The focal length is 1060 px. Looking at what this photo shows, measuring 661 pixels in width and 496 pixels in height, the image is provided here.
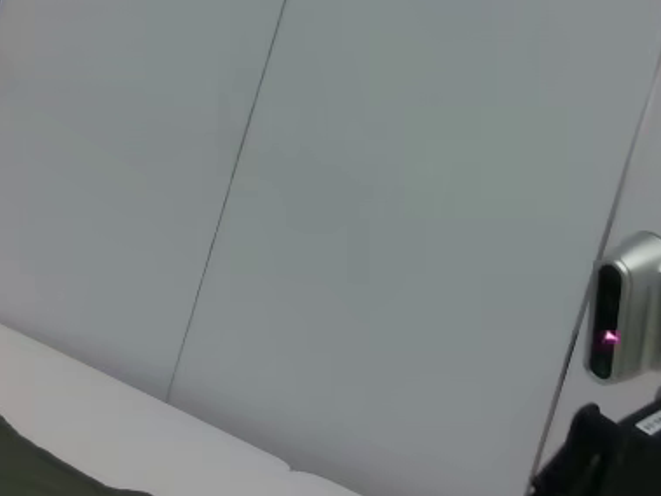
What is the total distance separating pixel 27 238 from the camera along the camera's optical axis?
1.173 metres

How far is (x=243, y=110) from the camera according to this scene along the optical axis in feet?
3.535

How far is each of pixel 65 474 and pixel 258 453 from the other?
28.0 cm

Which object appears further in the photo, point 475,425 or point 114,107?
point 114,107

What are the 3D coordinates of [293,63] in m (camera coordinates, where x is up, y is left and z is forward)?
(0.185, 0.036, 1.057)

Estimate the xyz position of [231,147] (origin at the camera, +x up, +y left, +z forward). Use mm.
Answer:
(103, 101, 1080)

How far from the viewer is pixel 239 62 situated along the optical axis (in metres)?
1.082

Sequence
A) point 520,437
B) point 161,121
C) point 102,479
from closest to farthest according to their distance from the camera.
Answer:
point 102,479, point 520,437, point 161,121

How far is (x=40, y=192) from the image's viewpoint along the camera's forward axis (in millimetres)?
1170

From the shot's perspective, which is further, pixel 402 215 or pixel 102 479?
pixel 402 215

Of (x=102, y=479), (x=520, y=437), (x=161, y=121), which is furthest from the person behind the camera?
(x=161, y=121)

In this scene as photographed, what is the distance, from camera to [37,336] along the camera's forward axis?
1.161 m

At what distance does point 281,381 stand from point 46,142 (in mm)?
389

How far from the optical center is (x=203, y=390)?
107.7cm

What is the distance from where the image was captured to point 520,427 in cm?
94.5

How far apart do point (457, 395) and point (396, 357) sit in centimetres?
6.5

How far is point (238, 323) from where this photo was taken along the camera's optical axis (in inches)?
41.96

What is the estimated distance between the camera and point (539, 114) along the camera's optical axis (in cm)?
95.4

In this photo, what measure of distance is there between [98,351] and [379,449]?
33.0 centimetres

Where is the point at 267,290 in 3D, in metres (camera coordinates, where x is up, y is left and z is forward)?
(-0.043, 0.062, 1.054)

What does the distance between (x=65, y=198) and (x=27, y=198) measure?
0.052 meters

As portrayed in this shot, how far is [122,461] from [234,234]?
11.92 inches
